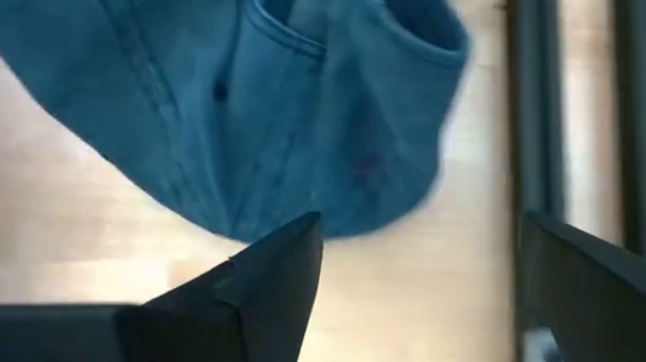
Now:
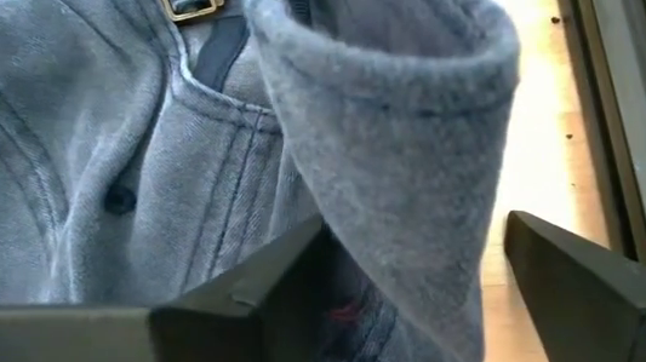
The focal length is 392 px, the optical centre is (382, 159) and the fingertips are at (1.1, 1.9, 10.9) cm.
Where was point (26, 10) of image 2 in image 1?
out of view
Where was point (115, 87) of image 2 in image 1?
[205, 11]
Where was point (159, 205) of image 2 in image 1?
[247, 97]
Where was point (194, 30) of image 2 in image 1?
out of view
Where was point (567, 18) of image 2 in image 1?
[504, 7]
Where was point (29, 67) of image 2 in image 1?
out of view
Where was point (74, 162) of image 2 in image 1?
[179, 63]
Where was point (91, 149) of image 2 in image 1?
[193, 55]
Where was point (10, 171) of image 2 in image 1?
[130, 64]
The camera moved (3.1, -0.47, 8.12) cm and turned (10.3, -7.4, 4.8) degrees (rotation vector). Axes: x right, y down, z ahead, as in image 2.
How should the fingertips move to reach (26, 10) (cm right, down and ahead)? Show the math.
Same point in image 1: out of view, so can't triangulate
Depth ~ 12.5 cm
Right of the camera ~ -11.5 cm
Down from the camera ~ -4.8 cm
From the fingertips = (right, down, depth) - fingertips = (-11.5, -4.8, 12.5) - (1.1, 1.9, 10.9) = (-12.6, -6.7, 1.6) cm
If I closed now, would that point be between the fingertips? no
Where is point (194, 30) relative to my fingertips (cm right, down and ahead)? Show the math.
Same point in image 1: out of view, so can't triangulate
Depth ~ 13.6 cm
Right of the camera = (x - centre x) * depth / focal length = (194 - 382) * 13.6 / 392 = -6.5 cm
Down from the camera = (y - centre y) * depth / focal length = (30 - 159) * 13.6 / 392 = -4.5 cm
From the fingertips = (right, down, depth) - fingertips = (-6.5, -4.5, 13.6) - (1.1, 1.9, 10.9) = (-7.6, -6.4, 2.7) cm
If I closed now, would that point be between the fingertips? no
